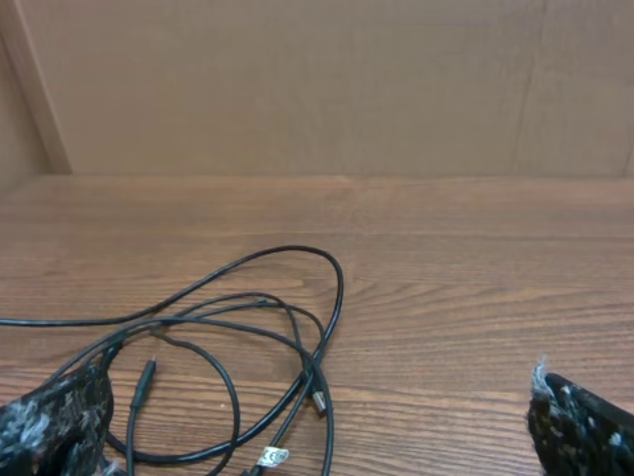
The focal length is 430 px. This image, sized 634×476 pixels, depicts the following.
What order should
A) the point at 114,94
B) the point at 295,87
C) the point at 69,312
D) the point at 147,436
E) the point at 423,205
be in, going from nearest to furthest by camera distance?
1. the point at 147,436
2. the point at 69,312
3. the point at 423,205
4. the point at 295,87
5. the point at 114,94

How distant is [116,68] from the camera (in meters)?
0.597

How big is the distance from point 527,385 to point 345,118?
41.1cm

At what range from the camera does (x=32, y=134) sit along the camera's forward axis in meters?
0.671

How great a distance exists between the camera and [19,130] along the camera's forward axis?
66.3cm

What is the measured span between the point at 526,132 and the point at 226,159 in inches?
16.59

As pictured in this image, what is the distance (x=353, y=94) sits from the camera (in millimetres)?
569

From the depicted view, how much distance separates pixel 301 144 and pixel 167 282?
11.32 inches

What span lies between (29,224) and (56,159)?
17.7 cm

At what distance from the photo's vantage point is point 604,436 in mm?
70

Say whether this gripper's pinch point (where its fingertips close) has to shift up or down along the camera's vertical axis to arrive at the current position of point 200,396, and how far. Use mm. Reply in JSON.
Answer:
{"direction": "down", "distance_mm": 78}

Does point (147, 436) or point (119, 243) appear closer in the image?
point (147, 436)

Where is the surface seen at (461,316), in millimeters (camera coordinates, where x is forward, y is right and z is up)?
(356, 121, -66)

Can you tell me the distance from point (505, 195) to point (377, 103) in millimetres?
204

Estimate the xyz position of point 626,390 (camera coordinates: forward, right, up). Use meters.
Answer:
(0.282, 0.210, -0.103)

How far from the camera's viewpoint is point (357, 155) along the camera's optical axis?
0.610 meters

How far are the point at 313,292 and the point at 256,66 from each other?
0.336 meters

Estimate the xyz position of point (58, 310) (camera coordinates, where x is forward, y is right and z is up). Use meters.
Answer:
(0.399, -0.238, -0.066)

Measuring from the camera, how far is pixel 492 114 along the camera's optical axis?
0.556 m

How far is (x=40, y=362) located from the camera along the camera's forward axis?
0.343 m

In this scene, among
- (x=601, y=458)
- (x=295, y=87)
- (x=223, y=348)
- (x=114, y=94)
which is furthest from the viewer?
(x=114, y=94)

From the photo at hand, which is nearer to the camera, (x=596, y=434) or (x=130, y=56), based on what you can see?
(x=596, y=434)

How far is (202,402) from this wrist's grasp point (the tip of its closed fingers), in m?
0.234

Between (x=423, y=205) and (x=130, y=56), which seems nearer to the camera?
(x=423, y=205)

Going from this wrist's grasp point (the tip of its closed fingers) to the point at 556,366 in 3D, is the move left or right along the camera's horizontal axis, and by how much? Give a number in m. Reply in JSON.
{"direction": "right", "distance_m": 0.172}

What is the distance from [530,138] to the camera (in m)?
0.564

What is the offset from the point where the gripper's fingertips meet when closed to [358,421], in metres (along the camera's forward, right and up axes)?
(0.183, 0.026, -0.085)
